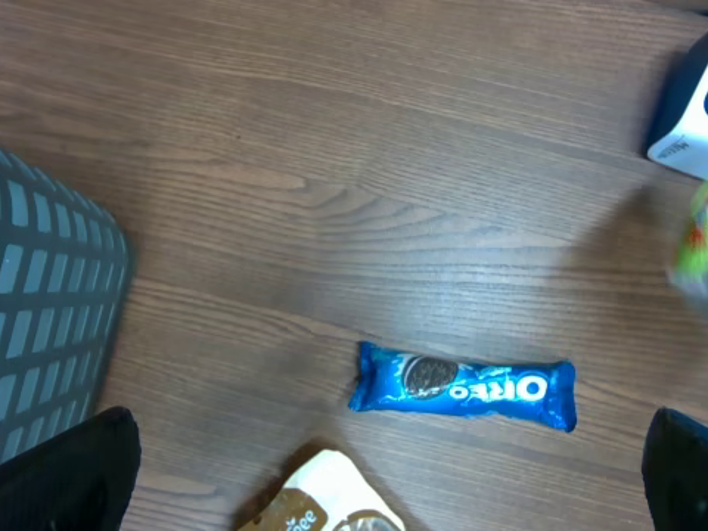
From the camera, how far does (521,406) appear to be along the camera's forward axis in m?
0.391

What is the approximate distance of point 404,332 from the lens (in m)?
0.433

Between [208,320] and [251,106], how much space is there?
7.86 inches

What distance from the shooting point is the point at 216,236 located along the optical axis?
442 mm

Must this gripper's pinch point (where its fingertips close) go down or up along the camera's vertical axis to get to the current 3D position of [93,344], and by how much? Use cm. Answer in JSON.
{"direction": "down", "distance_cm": 2.5}

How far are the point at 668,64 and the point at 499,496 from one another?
445 mm

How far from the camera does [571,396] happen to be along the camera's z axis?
401 millimetres

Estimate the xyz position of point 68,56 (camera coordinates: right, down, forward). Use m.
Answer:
(-0.262, -0.192, 0.456)

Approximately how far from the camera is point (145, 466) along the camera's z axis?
0.429 m

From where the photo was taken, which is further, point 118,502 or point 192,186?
point 192,186

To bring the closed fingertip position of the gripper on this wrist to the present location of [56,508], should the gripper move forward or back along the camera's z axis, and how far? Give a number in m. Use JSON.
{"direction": "back", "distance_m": 0.019}

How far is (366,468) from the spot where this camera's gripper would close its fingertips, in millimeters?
362

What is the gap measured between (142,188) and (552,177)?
0.379m

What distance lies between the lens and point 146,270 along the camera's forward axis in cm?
44.0

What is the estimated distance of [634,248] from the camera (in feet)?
1.430

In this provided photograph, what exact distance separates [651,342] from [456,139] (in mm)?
264

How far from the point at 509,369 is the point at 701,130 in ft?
0.848

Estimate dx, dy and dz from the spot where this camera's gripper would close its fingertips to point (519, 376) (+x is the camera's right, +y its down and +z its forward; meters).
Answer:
(0.133, 0.059, 0.296)

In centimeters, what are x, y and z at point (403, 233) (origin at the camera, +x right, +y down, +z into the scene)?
(4.6, -2.9, 44.0)

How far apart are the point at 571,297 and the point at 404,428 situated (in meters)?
0.196

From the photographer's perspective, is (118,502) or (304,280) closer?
(118,502)

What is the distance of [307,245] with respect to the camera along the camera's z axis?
44.0cm

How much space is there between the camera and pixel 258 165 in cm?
44.6

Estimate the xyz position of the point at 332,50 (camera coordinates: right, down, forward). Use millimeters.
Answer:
(-20, -202, 454)
